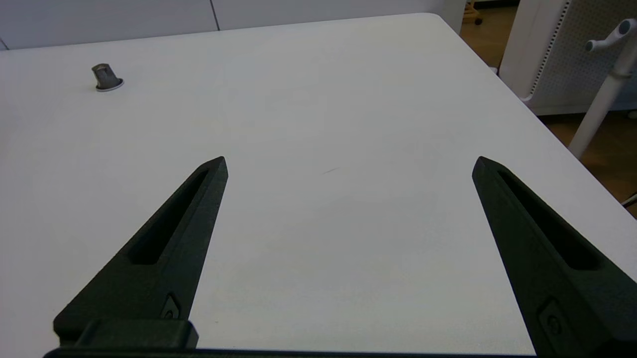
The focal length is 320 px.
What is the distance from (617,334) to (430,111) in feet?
1.141

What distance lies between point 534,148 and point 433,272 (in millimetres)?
193

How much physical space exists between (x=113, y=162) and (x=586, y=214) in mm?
479

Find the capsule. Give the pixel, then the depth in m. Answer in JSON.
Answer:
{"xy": [105, 77], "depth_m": 0.457}

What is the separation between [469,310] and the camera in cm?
23.6

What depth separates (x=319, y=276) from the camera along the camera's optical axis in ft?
0.854

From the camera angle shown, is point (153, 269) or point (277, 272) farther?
point (277, 272)

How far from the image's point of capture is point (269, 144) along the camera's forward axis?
365 mm

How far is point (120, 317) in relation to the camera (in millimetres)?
70

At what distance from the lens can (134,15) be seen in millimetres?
560

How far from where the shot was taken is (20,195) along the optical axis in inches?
13.39

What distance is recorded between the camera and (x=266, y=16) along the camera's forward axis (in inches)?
22.88

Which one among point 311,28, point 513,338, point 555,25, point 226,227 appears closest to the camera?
point 513,338

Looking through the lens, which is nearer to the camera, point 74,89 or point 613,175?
point 74,89

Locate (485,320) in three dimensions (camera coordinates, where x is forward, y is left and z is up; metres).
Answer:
(0.231, -0.121, -0.101)

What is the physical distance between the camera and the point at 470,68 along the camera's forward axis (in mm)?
448

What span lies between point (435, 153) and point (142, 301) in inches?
12.49

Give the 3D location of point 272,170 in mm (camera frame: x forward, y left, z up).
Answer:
(338, 49, 11)
